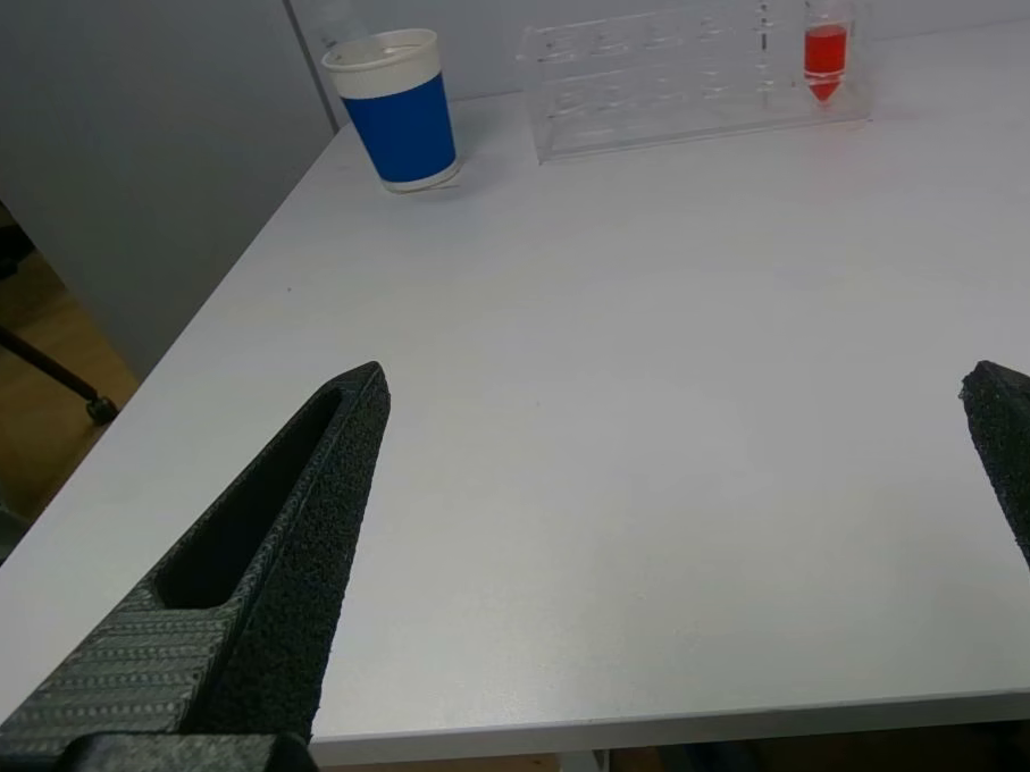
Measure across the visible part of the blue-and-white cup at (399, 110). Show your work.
Physical size: about 6.4 cm
Opposite edges: (352, 120), (446, 102)
Size in pixels = sqrt((446 - 352)^2 + (120 - 102)^2) = 96 px
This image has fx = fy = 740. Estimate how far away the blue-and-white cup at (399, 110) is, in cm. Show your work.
Depth = focal length * physical size / size in pixels = 740 * 6.4 / 96 = 49.3 cm
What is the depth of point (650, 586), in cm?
25.0
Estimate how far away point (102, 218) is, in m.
0.838
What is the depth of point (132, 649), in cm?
6.9
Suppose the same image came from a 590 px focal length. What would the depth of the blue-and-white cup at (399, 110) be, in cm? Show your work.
Depth = focal length * physical size / size in pixels = 590 * 6.4 / 96 = 39.3 cm
